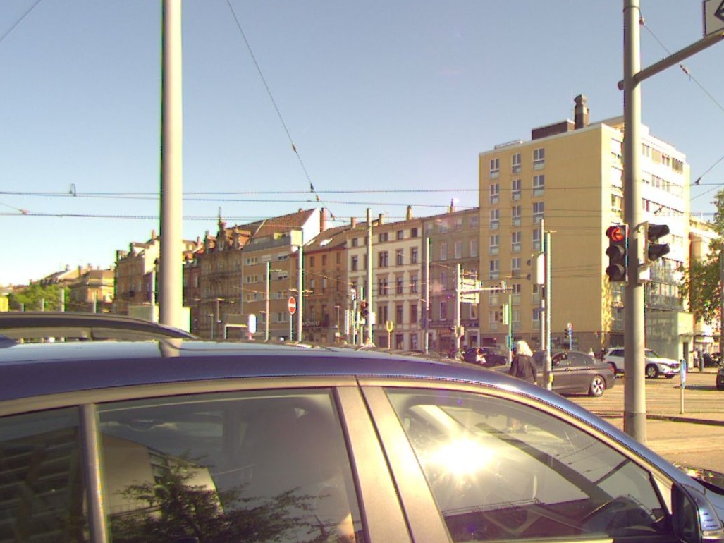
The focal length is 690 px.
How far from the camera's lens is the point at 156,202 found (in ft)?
29.2

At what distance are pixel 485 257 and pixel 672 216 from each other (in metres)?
21.2

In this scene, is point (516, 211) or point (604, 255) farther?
point (516, 211)

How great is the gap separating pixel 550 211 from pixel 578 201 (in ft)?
10.9

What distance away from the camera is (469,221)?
79020 mm

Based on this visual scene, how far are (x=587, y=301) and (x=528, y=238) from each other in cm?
993

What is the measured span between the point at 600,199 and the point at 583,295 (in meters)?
9.14

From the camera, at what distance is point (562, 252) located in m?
68.6

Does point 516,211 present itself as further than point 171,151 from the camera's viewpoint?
Yes

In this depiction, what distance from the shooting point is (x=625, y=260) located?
991cm

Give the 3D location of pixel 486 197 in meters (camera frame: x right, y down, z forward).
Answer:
(14.07, -7.91, 77.23)

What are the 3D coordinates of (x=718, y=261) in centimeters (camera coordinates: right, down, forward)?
(3171, -95, 5856)

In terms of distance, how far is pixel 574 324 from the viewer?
220 ft

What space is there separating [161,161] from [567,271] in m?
63.5

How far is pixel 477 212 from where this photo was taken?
255ft

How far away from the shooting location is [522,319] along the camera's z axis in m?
71.9

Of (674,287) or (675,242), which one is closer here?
(674,287)

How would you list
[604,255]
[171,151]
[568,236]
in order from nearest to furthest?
[171,151] < [604,255] < [568,236]

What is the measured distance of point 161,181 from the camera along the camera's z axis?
8912 millimetres

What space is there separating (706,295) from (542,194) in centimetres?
1922

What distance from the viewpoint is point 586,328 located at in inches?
2596

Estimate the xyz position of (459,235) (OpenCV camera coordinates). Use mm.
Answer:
(11362, -3895, 79694)

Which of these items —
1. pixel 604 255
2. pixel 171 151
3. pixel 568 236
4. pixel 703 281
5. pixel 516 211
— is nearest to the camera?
pixel 171 151
